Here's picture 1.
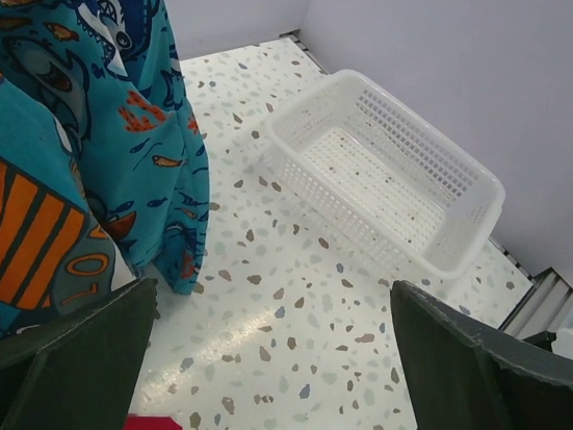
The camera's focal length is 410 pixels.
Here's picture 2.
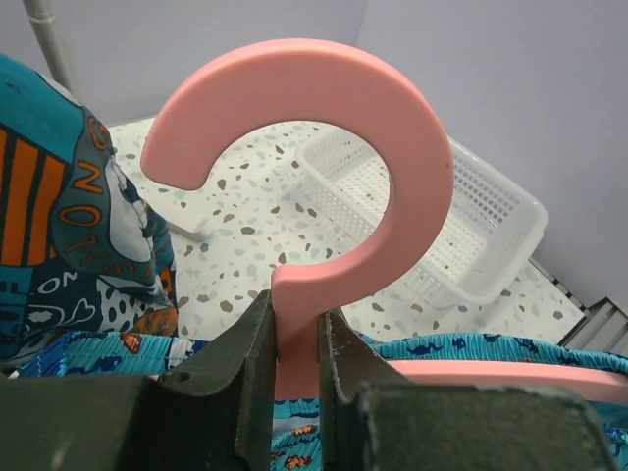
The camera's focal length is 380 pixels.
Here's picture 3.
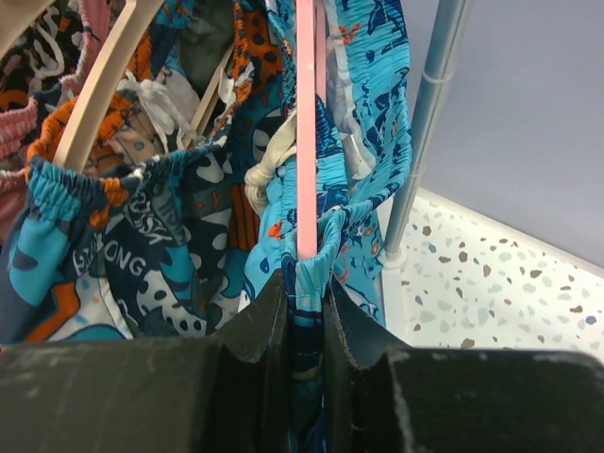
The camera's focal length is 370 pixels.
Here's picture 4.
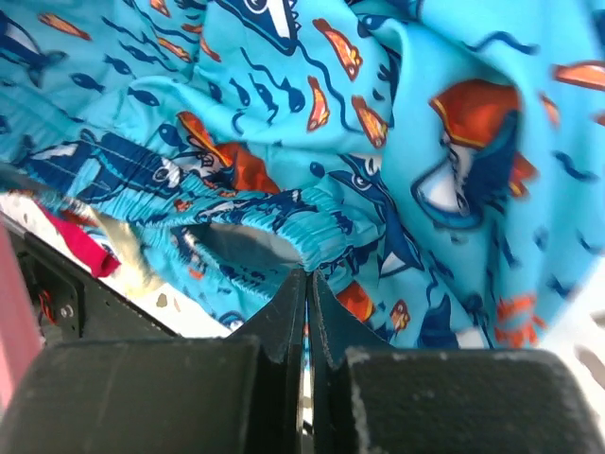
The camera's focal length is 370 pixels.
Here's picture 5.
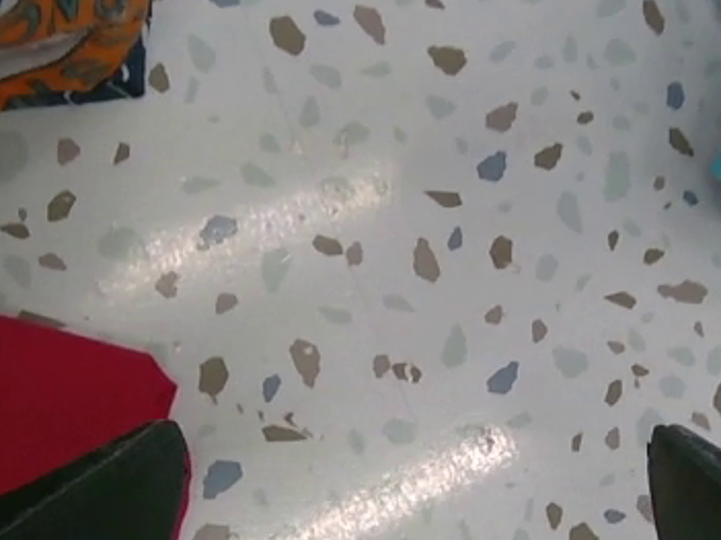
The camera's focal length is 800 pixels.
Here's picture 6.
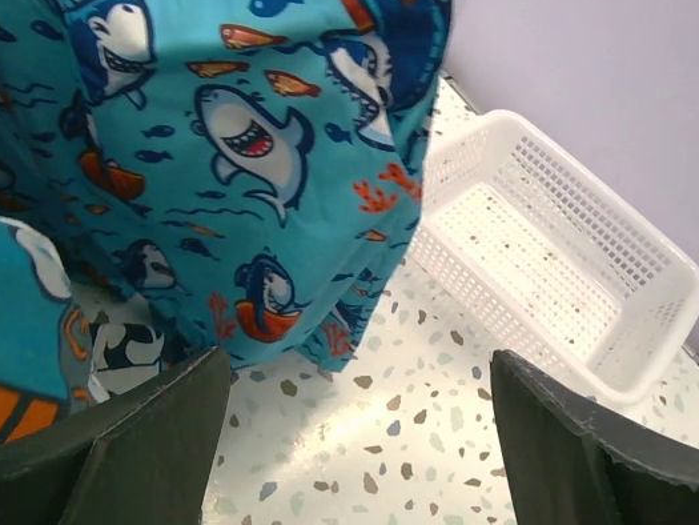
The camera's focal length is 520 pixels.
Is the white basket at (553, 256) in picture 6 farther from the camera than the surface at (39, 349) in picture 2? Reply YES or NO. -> YES
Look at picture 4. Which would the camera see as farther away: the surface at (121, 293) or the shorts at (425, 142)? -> the surface at (121, 293)
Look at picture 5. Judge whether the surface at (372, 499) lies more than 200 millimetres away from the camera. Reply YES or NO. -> YES
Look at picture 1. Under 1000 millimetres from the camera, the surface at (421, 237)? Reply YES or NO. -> YES
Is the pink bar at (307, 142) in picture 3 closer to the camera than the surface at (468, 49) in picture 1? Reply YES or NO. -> YES
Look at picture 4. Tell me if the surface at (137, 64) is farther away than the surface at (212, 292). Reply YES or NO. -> NO
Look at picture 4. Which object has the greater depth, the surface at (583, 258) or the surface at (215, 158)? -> the surface at (215, 158)
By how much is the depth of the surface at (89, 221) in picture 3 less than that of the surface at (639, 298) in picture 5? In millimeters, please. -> 200 millimetres
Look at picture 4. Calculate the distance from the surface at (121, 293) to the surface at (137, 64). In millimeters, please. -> about 229 millimetres
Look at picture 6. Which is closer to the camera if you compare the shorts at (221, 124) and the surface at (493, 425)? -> the shorts at (221, 124)
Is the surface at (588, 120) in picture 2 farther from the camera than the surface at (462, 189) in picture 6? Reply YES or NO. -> NO
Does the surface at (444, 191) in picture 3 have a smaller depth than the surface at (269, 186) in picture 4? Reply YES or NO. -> NO
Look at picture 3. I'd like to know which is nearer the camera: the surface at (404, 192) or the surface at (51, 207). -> the surface at (51, 207)
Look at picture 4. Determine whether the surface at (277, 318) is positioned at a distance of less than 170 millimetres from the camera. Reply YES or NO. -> YES
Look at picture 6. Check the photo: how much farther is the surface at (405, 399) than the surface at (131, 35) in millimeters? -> about 347 millimetres
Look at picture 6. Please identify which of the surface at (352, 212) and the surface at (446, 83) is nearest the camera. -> the surface at (352, 212)
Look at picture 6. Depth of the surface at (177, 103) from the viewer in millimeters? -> about 216 millimetres
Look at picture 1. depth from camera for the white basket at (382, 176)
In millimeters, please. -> about 738 millimetres
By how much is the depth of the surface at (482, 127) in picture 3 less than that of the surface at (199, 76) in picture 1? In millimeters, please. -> 256 millimetres
